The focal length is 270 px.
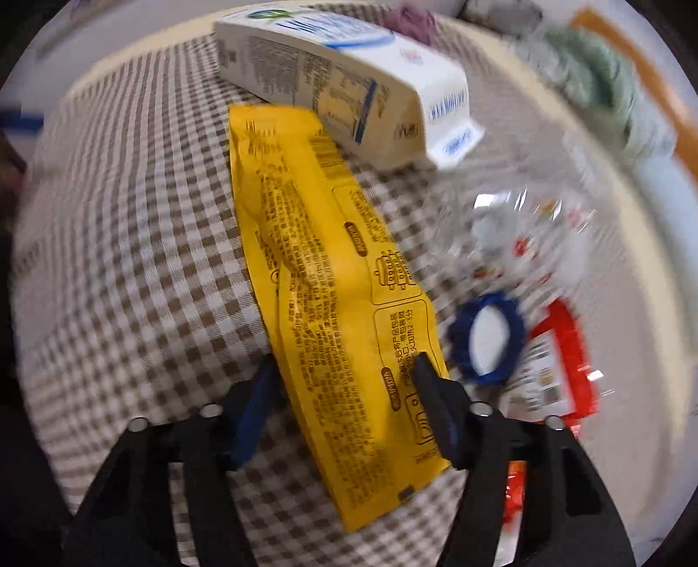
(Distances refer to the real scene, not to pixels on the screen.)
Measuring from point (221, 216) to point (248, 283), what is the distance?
0.141 ft

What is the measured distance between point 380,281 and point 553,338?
10.1 cm

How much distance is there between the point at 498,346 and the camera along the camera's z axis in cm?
13.9

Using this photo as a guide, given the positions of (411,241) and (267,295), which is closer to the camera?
(267,295)

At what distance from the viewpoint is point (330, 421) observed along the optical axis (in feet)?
0.344

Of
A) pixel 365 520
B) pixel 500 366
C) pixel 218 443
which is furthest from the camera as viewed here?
pixel 500 366

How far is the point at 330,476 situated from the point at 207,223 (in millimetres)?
140

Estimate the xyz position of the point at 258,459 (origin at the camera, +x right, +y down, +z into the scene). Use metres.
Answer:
(-0.042, 0.079, 0.102)

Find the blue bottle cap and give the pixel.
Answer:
(487, 338)

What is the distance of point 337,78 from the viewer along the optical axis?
0.125 metres

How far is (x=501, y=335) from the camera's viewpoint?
0.140 m

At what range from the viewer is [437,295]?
0.482 ft

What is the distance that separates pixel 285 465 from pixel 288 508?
0.090 ft

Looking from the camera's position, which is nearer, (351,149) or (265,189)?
(265,189)

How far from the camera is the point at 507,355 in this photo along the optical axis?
0.443ft

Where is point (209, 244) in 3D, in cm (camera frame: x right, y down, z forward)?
(-7.1, -2.3, 12.5)

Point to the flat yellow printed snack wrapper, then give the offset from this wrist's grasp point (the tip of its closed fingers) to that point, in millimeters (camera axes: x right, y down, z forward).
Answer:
(332, 305), offset (-8, -29, -14)

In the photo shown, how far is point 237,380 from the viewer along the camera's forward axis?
0.111 metres

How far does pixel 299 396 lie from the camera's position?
106 millimetres
